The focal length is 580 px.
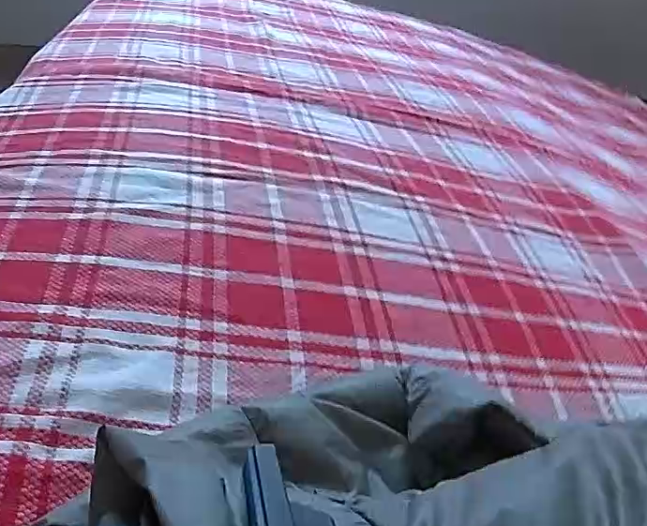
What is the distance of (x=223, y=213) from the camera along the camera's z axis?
0.37 m

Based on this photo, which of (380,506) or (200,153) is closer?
(380,506)

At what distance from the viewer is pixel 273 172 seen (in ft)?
1.42

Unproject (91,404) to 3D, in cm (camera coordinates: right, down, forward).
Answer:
(-9.8, 6.0, 22.7)

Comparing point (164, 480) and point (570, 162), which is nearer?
point (164, 480)

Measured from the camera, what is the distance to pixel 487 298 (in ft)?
1.27

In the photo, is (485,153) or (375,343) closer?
(375,343)

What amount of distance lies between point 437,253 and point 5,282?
0.937 ft

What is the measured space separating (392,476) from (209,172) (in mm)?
277

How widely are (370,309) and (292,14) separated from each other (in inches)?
30.63

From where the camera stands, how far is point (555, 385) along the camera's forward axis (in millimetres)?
337

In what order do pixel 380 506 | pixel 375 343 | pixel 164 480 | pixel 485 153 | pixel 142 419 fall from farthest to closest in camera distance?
pixel 485 153 → pixel 375 343 → pixel 142 419 → pixel 380 506 → pixel 164 480

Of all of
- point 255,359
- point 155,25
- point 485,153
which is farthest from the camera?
point 155,25

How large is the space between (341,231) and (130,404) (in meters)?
0.21

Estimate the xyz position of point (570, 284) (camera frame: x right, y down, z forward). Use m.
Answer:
(0.204, 0.014, 0.444)

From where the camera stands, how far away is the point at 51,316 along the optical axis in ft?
0.85

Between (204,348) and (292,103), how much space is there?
365 mm

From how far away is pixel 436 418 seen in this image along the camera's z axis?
8.16 inches

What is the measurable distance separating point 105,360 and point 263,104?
365mm

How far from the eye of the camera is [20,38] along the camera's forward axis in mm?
1845

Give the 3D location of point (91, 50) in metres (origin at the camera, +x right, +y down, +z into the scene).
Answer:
(-0.257, -0.254, 0.601)

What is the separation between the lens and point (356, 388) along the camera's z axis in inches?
8.38

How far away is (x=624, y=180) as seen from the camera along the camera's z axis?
72.3 cm
